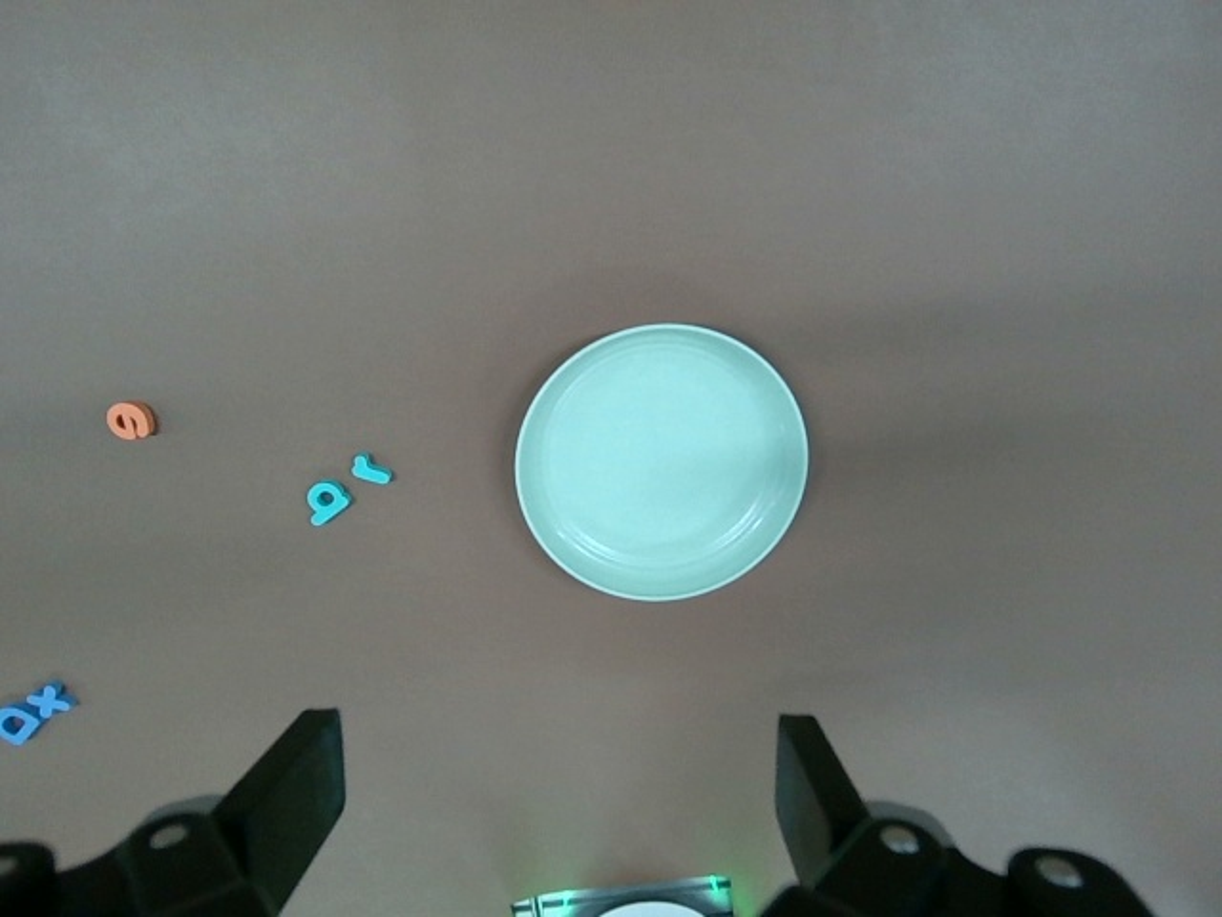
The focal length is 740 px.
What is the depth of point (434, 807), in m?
0.613
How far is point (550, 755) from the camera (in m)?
0.602
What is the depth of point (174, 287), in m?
0.465
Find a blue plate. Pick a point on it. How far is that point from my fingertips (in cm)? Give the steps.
Where the fingertips would meet: pixel (567, 730), depth ≈ 16.4 cm
Blue plate: pixel (663, 453), depth ≈ 51.8 cm
Forward = object depth − fingertip depth = 51.8 − 16.4 = 35.4 cm
Right of the fingertips ≈ 4.4 cm
Down from the fingertips ≈ -6.5 cm
Straight-line distance = √(forward² + right² + down²) = √(35.4² + 4.4² + (-6.5)²) = 36.3 cm
